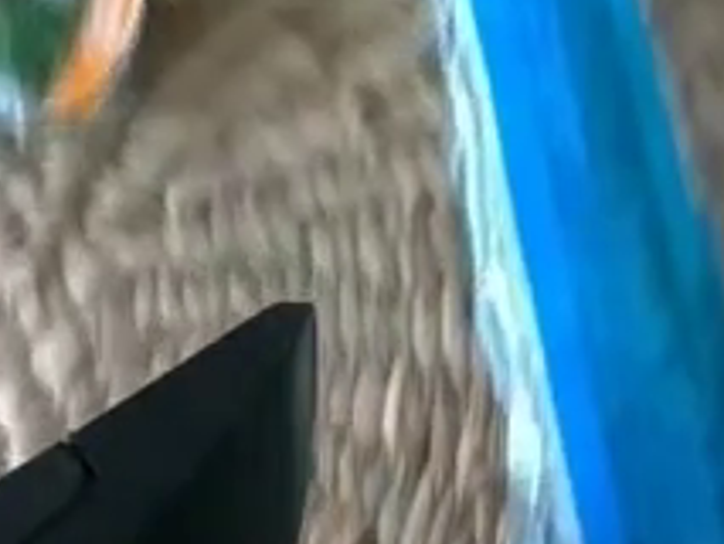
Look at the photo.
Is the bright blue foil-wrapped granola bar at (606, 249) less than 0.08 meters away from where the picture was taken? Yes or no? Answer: No
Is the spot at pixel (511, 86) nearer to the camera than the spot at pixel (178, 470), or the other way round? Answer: The spot at pixel (178, 470)
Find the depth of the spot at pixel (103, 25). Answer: 0.165 meters
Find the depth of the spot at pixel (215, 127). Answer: 0.176 meters
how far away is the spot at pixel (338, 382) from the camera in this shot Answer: 0.163 meters
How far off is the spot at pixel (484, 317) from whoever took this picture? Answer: 0.144 meters
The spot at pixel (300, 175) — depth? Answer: 0.171 meters
